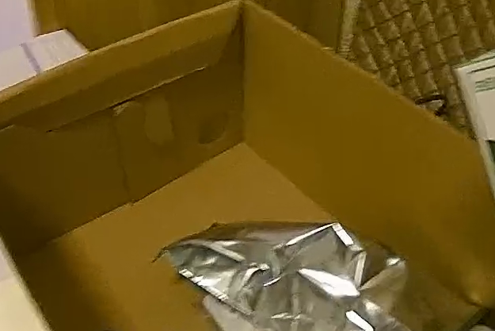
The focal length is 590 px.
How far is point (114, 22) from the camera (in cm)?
66.0
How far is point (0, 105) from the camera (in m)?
0.307
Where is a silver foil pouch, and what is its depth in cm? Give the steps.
Position in the image: (298, 280)
Edges: (167, 247), (473, 320)
Span in the image = √((473 − 167)² + (320 − 247)²) = 315 px
Actual span ≈ 17.8 cm
Distance from the camera = focal length × actual span / span in the image = 590 × 17.8 / 315 = 33.3 cm
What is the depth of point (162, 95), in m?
0.386
